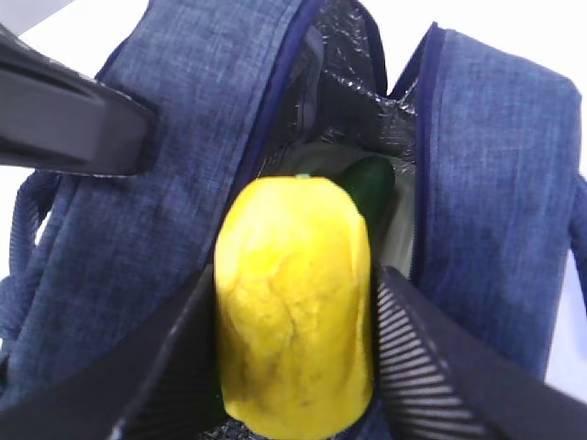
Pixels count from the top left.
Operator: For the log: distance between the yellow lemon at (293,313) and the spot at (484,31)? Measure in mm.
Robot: about 375 mm
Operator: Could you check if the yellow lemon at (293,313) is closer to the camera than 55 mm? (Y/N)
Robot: N
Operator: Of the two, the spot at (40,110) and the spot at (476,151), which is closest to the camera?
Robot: the spot at (40,110)
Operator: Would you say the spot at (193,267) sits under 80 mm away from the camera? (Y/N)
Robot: N
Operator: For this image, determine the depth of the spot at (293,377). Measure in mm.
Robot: about 101 mm
